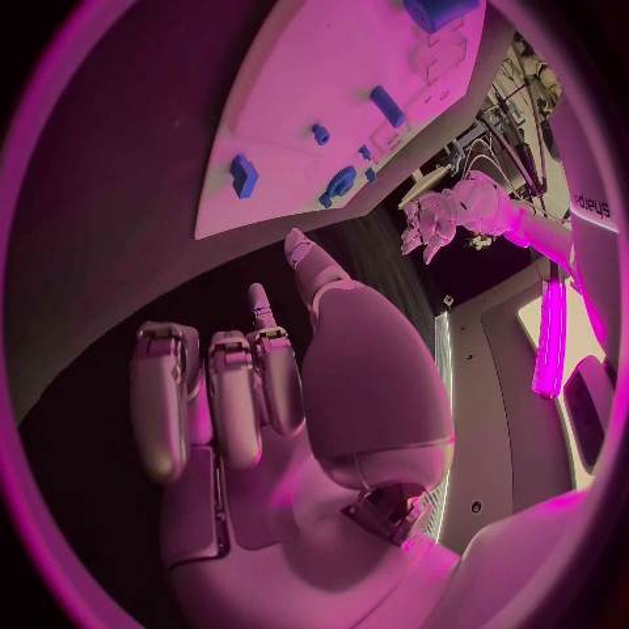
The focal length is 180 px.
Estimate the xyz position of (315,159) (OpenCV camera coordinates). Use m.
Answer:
(0.007, -0.157, 0.191)

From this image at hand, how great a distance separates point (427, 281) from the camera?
240.8cm

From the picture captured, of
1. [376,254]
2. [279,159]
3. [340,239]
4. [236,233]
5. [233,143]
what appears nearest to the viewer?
[233,143]

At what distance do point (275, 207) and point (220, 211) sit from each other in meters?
0.092

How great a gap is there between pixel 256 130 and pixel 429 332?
2.705 metres

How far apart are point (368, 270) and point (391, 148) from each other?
991 millimetres

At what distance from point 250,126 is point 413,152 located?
491mm

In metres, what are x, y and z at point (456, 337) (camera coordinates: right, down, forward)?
(2.071, 0.264, 1.960)

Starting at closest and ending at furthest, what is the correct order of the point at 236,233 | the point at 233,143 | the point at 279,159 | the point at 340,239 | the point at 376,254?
the point at 233,143 → the point at 279,159 → the point at 236,233 → the point at 340,239 → the point at 376,254

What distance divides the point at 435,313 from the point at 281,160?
311.1cm

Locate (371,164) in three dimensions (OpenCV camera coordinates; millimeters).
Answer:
(127, -246, 299)

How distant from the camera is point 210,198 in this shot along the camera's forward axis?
0.139 m

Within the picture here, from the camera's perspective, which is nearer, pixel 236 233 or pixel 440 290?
pixel 236 233

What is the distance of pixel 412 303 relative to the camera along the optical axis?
1.850m

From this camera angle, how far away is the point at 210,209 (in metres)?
0.150

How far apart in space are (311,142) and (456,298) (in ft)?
10.609

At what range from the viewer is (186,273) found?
21.4 cm

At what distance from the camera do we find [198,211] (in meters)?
0.143

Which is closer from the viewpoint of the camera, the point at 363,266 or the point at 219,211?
the point at 219,211

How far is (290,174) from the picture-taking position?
191 millimetres

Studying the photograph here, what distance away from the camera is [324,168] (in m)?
0.222

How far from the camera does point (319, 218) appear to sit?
0.428m

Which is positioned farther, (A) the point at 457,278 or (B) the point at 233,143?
(A) the point at 457,278
